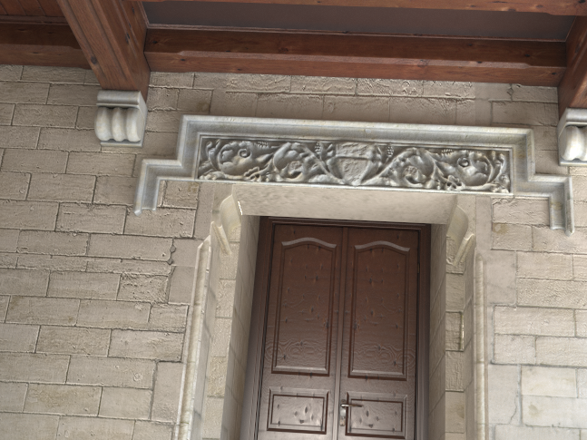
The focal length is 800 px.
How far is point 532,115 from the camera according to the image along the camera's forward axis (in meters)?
4.04

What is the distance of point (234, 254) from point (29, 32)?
5.05 ft

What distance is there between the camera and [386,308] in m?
4.92

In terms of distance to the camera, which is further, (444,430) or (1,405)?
(444,430)

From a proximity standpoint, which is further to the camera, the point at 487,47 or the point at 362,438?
the point at 362,438

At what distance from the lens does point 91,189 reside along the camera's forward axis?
400 cm

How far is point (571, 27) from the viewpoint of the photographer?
387 cm

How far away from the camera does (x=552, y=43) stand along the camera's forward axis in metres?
3.98

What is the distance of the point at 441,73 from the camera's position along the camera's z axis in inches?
160

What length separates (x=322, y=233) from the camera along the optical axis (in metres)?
5.13

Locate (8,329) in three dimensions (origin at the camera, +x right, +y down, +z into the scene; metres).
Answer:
(-1.32, 0.51, 3.75)

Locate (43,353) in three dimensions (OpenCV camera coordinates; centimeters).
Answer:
(-115, 61, 370)

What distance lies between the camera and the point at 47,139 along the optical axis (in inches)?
162

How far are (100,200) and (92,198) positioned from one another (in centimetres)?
4

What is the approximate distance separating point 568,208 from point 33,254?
8.42 feet

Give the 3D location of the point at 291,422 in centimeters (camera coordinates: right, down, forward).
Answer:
(-1, 119, 470)

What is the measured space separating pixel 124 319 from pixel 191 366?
15.4 inches

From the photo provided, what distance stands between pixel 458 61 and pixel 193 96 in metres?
1.35

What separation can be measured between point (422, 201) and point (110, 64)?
1.64 metres

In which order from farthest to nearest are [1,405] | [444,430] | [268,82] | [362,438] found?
[362,438]
[268,82]
[444,430]
[1,405]

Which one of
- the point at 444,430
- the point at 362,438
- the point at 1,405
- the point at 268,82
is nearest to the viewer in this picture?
the point at 1,405

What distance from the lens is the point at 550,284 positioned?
3.70 meters

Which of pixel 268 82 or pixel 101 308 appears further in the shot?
pixel 268 82
